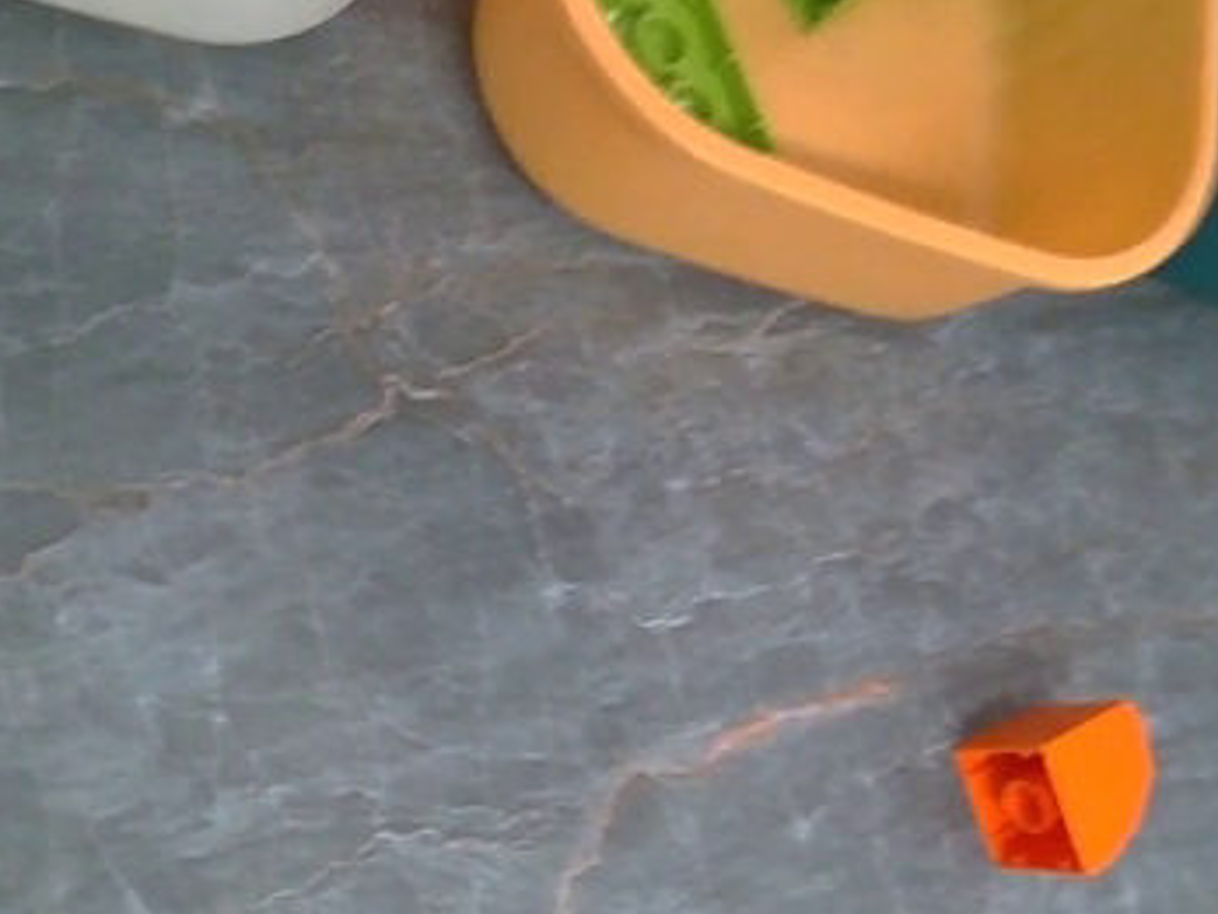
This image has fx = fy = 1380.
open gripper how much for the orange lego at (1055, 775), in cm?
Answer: 4.1 cm.
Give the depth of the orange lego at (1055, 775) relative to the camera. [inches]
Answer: 11.9 in.
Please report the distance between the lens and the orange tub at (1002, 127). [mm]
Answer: 342 mm.
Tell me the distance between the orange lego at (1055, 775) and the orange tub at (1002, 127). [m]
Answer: 0.162 m.
